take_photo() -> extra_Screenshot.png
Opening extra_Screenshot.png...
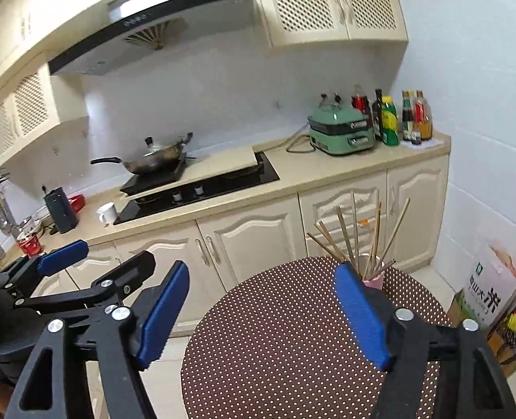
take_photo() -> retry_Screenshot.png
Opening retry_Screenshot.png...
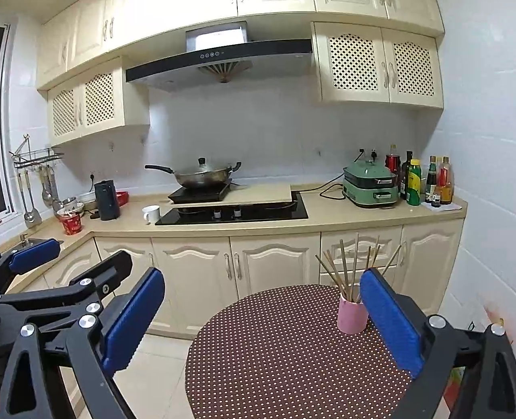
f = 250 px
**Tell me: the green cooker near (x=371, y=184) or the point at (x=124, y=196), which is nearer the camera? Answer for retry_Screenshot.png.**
The green cooker near (x=371, y=184)

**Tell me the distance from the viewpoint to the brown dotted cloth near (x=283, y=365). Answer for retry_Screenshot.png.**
18.8 inches

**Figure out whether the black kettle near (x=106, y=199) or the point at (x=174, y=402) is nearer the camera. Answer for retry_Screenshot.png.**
The point at (x=174, y=402)

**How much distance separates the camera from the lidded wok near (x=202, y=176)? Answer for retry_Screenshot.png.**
48.1 inches

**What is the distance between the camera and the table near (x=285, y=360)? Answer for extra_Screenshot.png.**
16.3 inches

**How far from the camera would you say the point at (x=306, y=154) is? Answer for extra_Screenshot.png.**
45.5 inches

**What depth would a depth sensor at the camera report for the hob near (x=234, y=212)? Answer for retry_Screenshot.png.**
45.8 inches

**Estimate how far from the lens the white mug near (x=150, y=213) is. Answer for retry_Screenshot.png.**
46.5 inches

